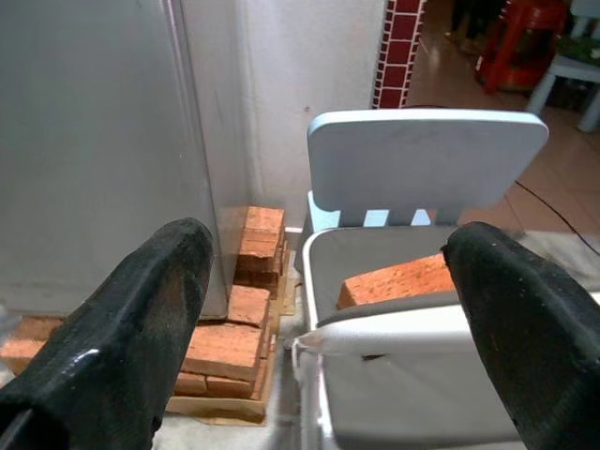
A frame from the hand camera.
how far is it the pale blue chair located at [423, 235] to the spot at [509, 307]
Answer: Looks like 0.634 m.
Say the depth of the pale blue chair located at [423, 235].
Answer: I'd say 0.681 m.
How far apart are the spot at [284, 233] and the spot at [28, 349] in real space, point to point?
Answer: About 0.660 m apart.
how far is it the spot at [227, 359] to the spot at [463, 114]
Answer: Somewhere around 0.591 m.
